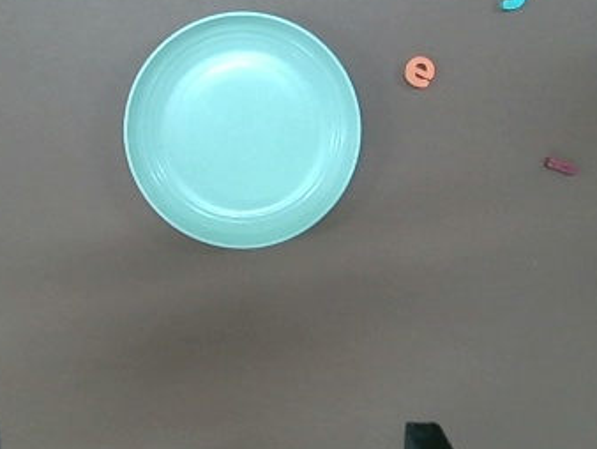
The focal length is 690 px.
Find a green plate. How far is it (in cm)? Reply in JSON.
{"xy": [244, 110], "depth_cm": 58.6}
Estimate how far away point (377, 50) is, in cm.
58.8
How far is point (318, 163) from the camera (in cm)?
59.2
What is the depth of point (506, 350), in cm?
63.2
